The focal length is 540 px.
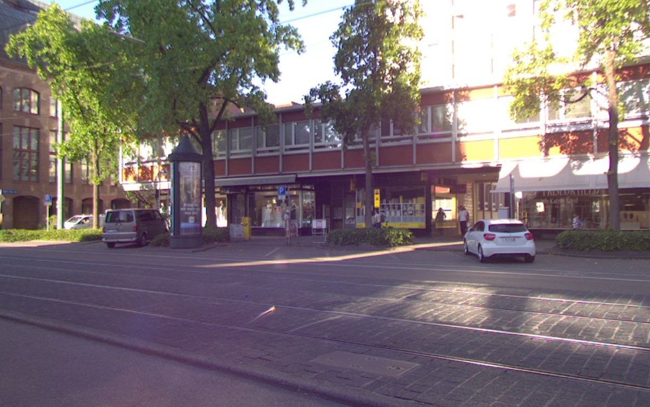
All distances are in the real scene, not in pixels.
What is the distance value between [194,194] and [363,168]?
10.0m

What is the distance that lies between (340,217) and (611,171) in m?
18.8

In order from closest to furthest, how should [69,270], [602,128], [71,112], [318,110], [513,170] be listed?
[69,270] → [602,128] → [513,170] → [318,110] → [71,112]

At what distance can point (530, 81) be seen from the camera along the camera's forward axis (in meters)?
20.0

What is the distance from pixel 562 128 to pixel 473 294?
19.1 m

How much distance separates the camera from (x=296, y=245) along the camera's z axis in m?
29.1

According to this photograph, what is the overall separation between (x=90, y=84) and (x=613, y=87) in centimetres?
2914

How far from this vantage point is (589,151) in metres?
24.8

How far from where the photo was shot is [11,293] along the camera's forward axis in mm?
10147

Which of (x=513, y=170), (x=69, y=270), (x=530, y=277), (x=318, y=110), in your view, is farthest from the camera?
(x=318, y=110)

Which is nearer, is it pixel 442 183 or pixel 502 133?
pixel 502 133

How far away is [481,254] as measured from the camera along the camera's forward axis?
733 inches

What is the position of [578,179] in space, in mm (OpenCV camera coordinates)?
(11432, -1039, 24444)

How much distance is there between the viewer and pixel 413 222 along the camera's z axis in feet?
104

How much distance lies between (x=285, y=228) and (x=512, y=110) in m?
14.3

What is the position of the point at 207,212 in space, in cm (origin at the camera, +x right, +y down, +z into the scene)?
(-676, 51, 3133)

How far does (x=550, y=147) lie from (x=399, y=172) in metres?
7.99

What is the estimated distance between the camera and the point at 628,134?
78.8 ft

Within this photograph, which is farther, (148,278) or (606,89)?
(606,89)

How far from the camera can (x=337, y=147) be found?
1287 inches

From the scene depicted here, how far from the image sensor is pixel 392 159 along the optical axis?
3020cm

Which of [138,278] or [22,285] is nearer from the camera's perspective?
[22,285]

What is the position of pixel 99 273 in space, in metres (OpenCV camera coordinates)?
(-5.61, 1.70, 13.53)
